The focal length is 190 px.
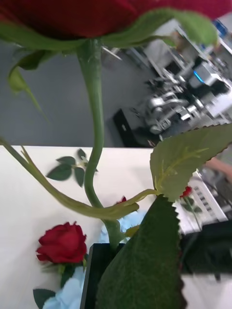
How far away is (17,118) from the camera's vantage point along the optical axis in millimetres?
1493

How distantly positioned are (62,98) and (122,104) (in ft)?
4.095

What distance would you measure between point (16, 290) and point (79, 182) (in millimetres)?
261

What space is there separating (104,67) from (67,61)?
0.996 m

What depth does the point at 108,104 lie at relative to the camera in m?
2.705

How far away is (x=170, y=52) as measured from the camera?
16.494 ft

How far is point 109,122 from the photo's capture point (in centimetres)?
244.7

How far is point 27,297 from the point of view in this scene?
0.299 m

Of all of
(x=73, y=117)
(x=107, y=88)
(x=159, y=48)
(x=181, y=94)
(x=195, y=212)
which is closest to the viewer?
(x=195, y=212)

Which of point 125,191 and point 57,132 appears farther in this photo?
point 57,132

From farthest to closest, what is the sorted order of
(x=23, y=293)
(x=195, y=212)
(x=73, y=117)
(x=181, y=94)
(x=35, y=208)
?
1. (x=181, y=94)
2. (x=73, y=117)
3. (x=195, y=212)
4. (x=35, y=208)
5. (x=23, y=293)

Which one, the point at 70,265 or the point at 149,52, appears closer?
the point at 70,265

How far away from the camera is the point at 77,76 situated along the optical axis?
8.419 ft

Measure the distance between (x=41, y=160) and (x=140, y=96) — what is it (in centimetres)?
379.2

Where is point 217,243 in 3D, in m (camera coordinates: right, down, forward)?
(0.192, 0.167, 0.350)

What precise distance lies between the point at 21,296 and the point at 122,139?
2170mm

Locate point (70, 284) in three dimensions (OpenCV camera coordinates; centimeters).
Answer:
(-6.9, 20.1, 28.9)

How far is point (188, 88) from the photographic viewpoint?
2140 millimetres

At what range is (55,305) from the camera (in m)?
0.281

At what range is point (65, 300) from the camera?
28.0cm

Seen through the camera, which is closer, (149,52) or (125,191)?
(125,191)

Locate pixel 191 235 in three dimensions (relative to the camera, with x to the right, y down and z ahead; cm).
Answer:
(15.9, 16.9, 39.2)

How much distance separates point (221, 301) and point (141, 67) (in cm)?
574.6
